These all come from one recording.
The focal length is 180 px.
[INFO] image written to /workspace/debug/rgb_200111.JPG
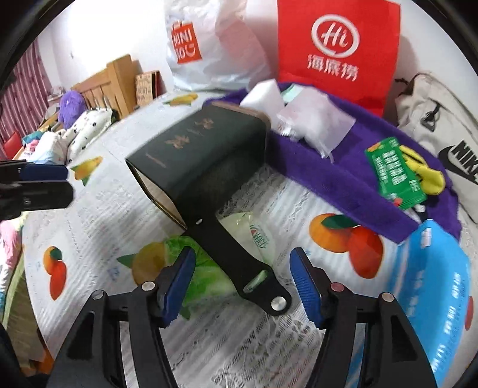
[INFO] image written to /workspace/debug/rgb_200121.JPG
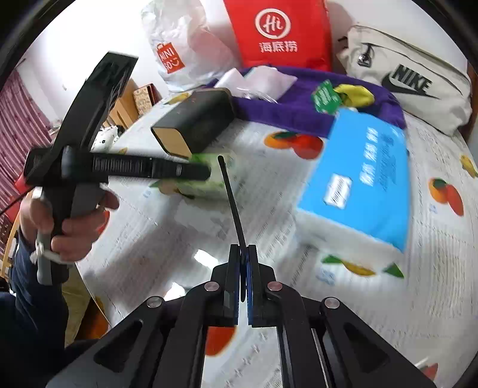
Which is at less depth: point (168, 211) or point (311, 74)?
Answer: point (168, 211)
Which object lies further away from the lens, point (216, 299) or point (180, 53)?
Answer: point (180, 53)
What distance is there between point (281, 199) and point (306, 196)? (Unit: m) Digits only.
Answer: 0.069
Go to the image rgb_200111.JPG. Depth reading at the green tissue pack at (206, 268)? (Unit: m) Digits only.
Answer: 0.119
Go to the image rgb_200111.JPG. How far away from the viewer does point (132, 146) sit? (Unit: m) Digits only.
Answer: 0.250
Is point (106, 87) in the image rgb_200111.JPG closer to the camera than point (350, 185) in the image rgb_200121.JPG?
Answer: no
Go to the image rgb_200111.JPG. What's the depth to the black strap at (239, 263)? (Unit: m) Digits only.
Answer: 0.120
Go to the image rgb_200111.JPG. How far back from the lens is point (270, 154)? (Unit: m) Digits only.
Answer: 0.191
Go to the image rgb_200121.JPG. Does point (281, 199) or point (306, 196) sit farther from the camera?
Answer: point (281, 199)
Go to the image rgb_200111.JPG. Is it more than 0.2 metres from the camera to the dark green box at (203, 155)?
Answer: no
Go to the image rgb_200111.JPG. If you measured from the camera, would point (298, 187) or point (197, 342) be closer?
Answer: point (197, 342)
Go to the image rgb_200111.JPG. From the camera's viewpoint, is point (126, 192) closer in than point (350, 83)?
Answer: yes
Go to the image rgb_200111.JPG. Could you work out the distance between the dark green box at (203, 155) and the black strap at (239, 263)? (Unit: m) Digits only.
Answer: 0.079
